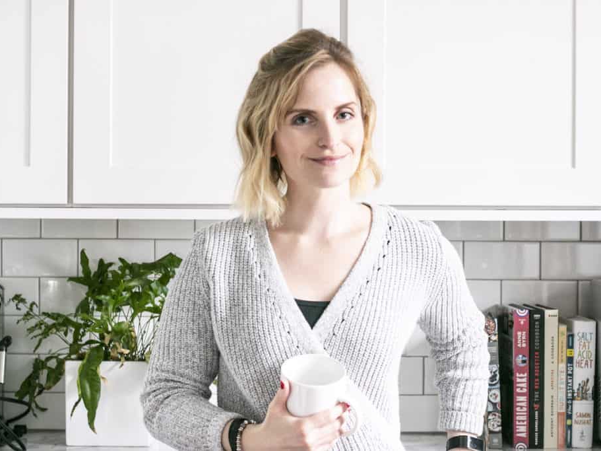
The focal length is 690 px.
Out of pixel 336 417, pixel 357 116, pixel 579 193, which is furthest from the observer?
pixel 579 193

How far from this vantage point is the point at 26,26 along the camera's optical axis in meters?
1.50

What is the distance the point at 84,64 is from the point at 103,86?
63 millimetres

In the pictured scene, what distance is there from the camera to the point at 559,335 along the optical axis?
1.70 metres

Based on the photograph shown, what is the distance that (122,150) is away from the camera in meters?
1.49

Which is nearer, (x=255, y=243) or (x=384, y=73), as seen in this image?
(x=255, y=243)

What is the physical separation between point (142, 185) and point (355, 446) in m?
0.76

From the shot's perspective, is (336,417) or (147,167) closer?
(336,417)

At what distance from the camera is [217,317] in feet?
3.40

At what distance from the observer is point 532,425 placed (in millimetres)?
1701

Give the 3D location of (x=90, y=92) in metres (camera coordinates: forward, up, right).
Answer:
(1.49, 0.29, -0.45)

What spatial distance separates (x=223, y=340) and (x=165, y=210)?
535mm

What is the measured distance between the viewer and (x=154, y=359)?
105cm

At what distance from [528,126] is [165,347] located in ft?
3.00

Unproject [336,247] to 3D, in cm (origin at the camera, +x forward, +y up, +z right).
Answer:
(109, -3, 6)

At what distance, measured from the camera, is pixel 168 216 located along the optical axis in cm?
149

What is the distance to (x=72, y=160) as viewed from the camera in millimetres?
1502

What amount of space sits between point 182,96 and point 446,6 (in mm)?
602

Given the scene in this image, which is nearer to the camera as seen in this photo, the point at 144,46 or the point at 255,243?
the point at 255,243

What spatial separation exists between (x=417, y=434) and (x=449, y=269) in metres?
0.90

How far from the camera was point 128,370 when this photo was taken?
1.61 m

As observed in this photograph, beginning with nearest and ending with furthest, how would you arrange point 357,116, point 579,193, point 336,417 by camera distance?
point 336,417 → point 357,116 → point 579,193

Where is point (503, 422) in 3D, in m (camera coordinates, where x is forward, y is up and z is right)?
(1.76, -0.51, 0.52)
